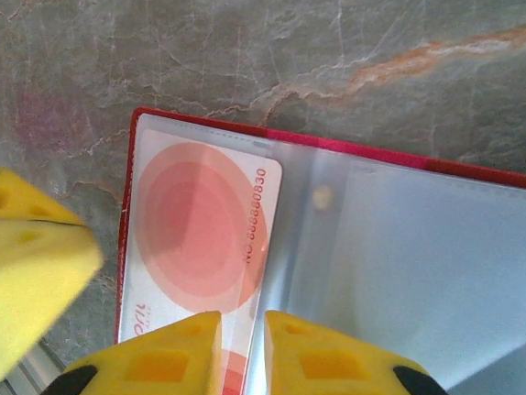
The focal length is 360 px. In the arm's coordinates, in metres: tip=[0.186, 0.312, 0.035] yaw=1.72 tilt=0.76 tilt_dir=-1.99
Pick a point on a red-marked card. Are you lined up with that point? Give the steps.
Red-marked card: at (205, 198)
Spot straight below the gripper: (266, 315)
Error right in the picture ≈ -0.021 m
Error up in the picture ≈ 0.033 m
Picture right, in the arm's axes = (cos(yaw), sin(yaw)) = (cos(1.72), sin(1.72)) = (-0.149, 0.989)
Picture up, in the arm's axes = (-sin(yaw), cos(yaw)) = (-0.989, -0.149)
Move = error right × picture right + error up × picture up = -0.021 × (-0.149, 0.989) + 0.033 × (-0.989, -0.149) = (-0.030, -0.026) m
New position = tip + move = (0.186, 0.312) + (-0.030, -0.026) = (0.156, 0.286) m
Distance to move = √((-0.030)² + (-0.026)²) = 0.040 m
Lined up (within 0.02 m)? 0.040 ≥ 0.02, so no
